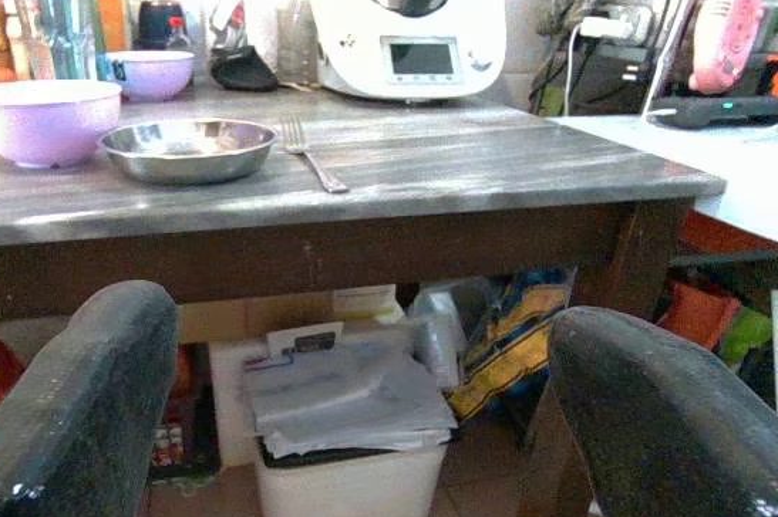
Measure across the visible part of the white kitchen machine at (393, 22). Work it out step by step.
Real span: about 27.7 cm
Endpoints: (315, 22), (505, 22)
Span in pixels = 505 - 315 = 190 px
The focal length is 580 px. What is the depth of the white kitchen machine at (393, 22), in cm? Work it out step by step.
Depth = focal length * real span / span in pixels = 580 * 27.7 / 190 = 84.6 cm
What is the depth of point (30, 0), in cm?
60.0
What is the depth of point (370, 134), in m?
0.641
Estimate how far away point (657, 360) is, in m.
0.074
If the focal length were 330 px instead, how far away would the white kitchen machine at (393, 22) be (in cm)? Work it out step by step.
Depth = focal length * real span / span in pixels = 330 * 27.7 / 190 = 48.1 cm
